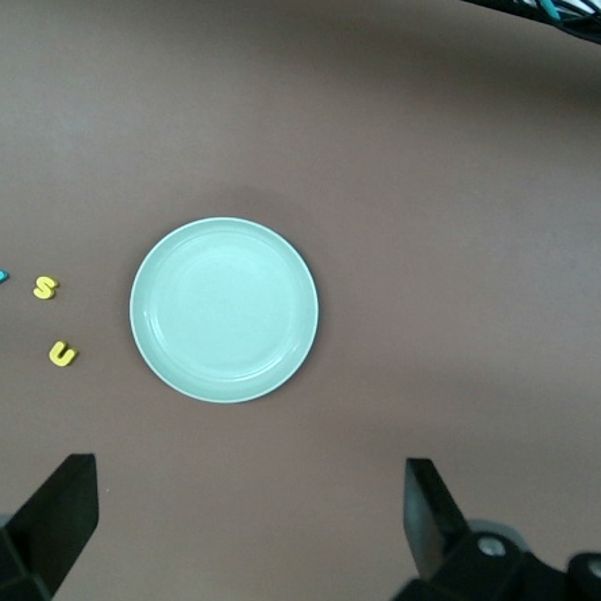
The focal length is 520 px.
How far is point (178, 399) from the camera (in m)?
0.586
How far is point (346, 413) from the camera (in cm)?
58.8
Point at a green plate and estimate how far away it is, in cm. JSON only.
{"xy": [224, 307], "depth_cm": 57.2}
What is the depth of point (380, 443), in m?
0.591
